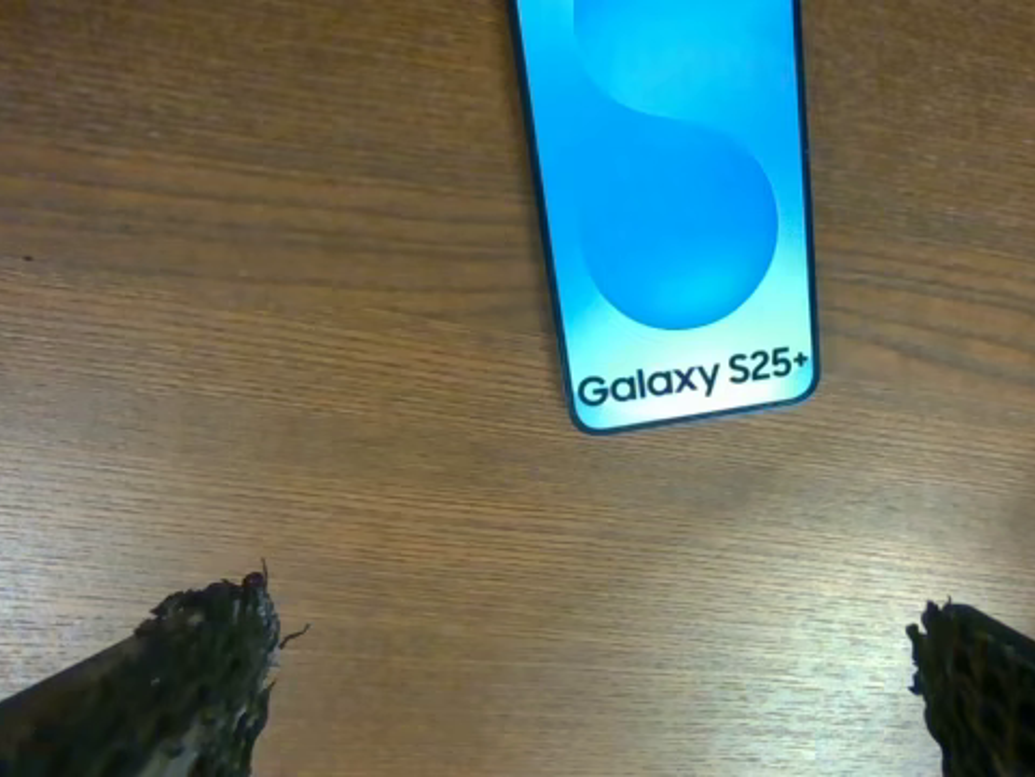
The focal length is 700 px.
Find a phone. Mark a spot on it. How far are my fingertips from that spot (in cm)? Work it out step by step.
Where the fingertips would meet: at (602, 638), depth ≈ 9.5 cm
Phone: at (663, 78), depth ≈ 18.5 cm
Forward = object depth − fingertip depth = 18.5 − 9.5 = 9.0 cm
Right of the fingertips ≈ 1.5 cm
Down from the fingertips ≈ -11.6 cm
Distance = √(forward² + right² + down²) = √(9.0² + 1.5² + (-11.6)²) = 14.8 cm
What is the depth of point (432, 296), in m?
0.198
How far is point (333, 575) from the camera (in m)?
0.213
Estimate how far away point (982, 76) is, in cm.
20.5
